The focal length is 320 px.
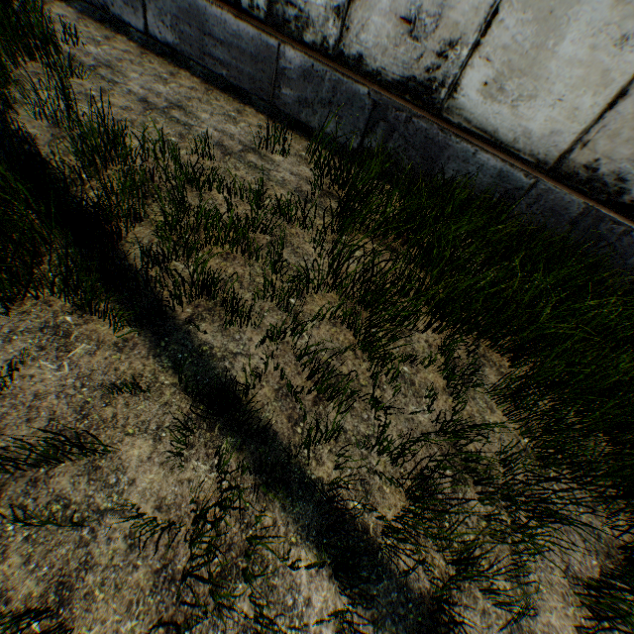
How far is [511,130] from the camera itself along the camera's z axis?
9.97 ft

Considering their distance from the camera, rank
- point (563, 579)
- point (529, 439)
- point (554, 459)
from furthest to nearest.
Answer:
point (529, 439) > point (554, 459) > point (563, 579)

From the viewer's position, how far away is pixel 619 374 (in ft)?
7.89

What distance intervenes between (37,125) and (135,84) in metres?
1.33

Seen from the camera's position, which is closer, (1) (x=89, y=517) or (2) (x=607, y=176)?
(1) (x=89, y=517)

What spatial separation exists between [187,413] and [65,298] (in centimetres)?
103

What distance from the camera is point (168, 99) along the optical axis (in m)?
3.62

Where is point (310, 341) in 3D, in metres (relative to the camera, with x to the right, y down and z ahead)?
(-0.05, 0.18, 2.29)

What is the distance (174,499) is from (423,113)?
3.87m

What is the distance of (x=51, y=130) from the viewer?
2.79 m

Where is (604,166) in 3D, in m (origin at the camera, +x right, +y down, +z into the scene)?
(2.65, -1.38, 2.91)

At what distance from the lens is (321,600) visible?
58.4 inches

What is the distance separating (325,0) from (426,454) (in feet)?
13.4

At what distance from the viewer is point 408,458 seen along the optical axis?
6.54ft

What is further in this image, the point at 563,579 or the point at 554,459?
the point at 554,459

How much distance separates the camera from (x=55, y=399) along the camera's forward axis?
165 cm

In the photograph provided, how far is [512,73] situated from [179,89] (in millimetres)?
3579

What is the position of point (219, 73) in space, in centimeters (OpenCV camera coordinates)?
(-120, -299, 390)

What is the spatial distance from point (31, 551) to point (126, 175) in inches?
96.5

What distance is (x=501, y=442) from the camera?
2246 millimetres

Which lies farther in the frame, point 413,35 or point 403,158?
point 403,158

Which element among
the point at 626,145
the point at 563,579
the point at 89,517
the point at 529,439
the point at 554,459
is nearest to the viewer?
the point at 89,517

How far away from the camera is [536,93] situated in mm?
2799
